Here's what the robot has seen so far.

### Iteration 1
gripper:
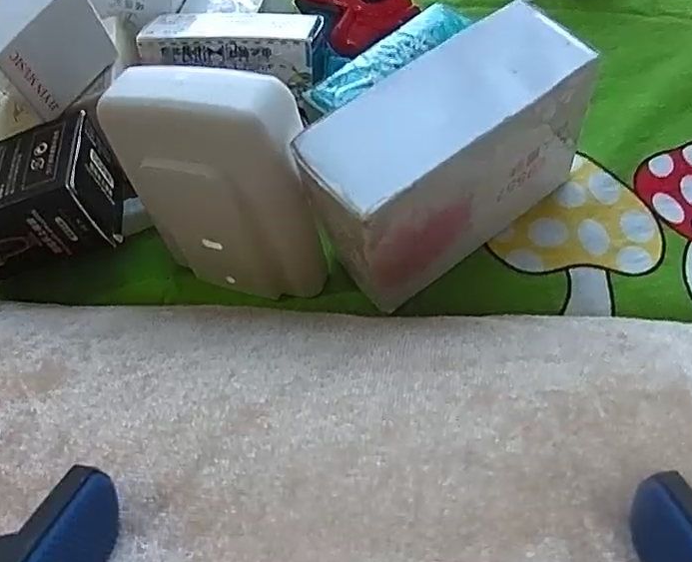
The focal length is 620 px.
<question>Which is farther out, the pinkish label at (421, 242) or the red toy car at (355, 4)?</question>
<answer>the red toy car</answer>
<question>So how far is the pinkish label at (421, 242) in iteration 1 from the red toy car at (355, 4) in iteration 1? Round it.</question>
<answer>12 centimetres</answer>

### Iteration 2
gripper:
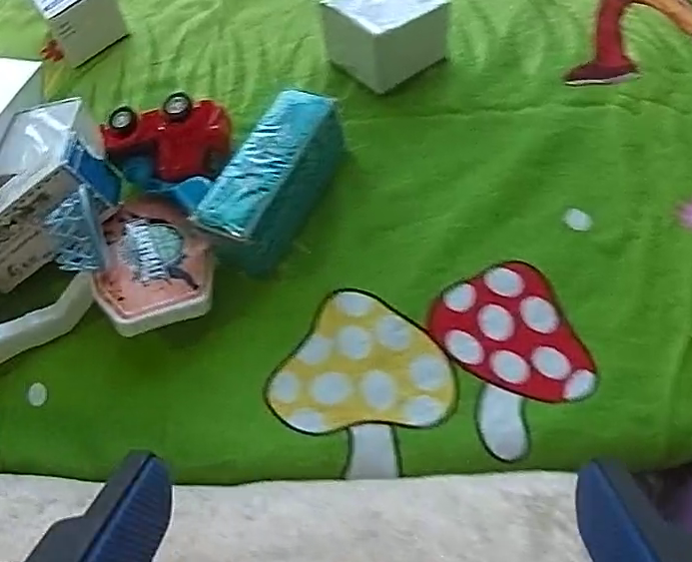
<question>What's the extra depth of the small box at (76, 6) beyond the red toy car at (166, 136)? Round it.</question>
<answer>5 centimetres</answer>
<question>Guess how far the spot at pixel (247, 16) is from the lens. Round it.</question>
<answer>32 centimetres</answer>
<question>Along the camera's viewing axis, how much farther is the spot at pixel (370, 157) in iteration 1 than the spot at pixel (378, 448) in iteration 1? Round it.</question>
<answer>3 centimetres</answer>
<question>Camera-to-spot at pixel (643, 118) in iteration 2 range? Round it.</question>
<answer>25 centimetres</answer>
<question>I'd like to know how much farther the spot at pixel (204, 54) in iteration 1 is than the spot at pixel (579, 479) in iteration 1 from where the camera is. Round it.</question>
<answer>12 centimetres</answer>
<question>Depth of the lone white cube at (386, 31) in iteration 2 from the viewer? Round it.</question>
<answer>25 centimetres</answer>
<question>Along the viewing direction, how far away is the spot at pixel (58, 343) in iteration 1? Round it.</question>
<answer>17 centimetres</answer>
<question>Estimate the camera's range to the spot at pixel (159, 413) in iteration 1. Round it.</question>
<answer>14 centimetres</answer>
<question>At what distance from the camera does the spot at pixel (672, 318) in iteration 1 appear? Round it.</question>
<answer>19 centimetres</answer>
